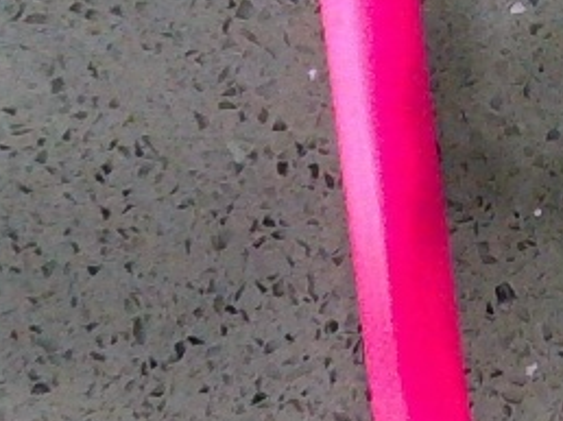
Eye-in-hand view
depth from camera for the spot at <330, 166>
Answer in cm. 14.4 cm
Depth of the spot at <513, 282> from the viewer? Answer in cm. 13.6 cm
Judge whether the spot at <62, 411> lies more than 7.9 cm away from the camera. yep
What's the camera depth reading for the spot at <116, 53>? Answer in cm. 15.2 cm
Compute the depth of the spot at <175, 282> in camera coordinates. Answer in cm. 14.6 cm
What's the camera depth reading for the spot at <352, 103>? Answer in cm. 13.1 cm
